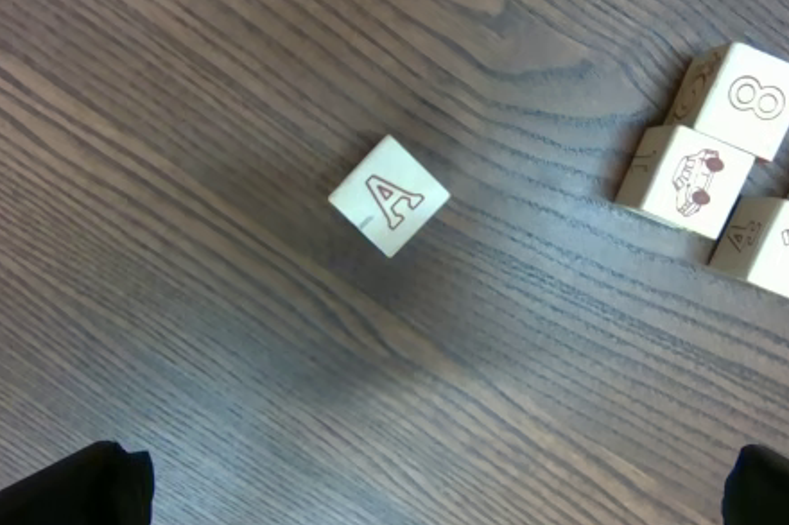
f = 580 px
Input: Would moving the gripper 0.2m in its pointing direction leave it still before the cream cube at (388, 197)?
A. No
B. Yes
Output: A.
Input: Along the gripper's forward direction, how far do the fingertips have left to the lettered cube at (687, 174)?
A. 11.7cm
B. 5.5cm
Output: A.
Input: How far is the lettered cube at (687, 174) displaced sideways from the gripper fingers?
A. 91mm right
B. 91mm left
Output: A.
